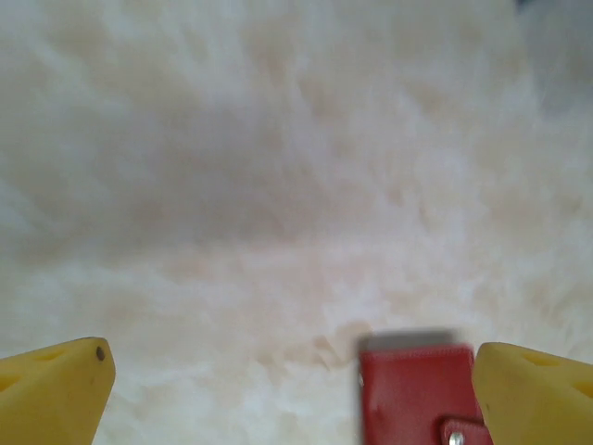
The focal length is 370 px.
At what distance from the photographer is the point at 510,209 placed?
276 millimetres

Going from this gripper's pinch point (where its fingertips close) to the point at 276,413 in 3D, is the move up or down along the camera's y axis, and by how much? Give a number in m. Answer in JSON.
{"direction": "down", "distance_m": 0.078}

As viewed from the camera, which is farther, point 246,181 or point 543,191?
point 543,191

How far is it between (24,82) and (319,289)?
236 mm

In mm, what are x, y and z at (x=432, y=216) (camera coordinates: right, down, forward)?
(103, -7, 263)

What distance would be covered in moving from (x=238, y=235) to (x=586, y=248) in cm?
26.7

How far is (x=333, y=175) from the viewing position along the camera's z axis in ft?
0.84

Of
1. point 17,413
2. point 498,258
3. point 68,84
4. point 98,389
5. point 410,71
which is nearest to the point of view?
point 17,413

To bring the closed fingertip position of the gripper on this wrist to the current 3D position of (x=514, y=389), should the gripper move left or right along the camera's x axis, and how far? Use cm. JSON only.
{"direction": "right", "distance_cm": 4.8}

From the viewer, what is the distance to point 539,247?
0.27 meters

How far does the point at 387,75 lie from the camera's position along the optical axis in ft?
0.93

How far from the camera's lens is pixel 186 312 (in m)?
0.22

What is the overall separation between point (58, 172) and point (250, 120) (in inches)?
5.04

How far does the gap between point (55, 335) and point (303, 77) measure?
0.23 meters

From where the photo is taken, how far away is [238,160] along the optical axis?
0.815 ft

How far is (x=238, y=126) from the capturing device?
25.4cm

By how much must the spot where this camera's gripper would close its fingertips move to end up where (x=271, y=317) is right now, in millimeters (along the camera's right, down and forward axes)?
(-13, 24, 136)

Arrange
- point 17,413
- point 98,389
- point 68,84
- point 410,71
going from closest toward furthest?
point 17,413
point 98,389
point 68,84
point 410,71

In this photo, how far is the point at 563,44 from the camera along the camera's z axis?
1.054 feet

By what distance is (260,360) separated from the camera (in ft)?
0.73

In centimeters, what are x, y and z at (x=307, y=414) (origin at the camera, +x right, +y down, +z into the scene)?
(1.0, 11.5, 22.0)

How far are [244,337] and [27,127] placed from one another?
0.630 feet

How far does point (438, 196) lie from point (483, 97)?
99 millimetres

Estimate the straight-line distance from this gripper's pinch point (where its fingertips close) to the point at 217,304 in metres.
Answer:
0.14

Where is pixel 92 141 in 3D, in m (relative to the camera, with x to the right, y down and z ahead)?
(-0.129, -0.055, 0.235)

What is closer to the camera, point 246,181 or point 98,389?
point 98,389
